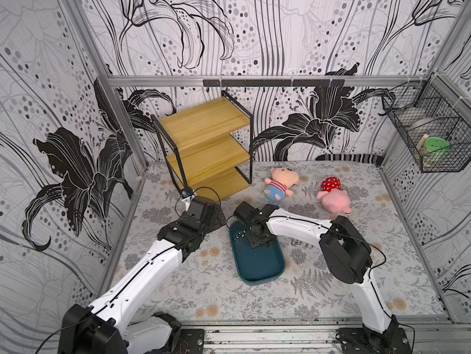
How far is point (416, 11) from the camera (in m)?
0.788
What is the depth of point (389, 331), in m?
0.629
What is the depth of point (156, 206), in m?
1.079
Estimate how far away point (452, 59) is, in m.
0.856
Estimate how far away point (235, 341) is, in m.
0.764
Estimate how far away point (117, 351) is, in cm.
42.5
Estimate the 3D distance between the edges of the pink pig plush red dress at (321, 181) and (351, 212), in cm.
18.5
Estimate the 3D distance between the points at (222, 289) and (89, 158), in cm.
63.2
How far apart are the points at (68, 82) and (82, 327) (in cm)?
69.6
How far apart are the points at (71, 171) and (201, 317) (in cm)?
60.7
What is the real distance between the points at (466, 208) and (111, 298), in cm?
100.0
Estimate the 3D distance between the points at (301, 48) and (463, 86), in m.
0.535
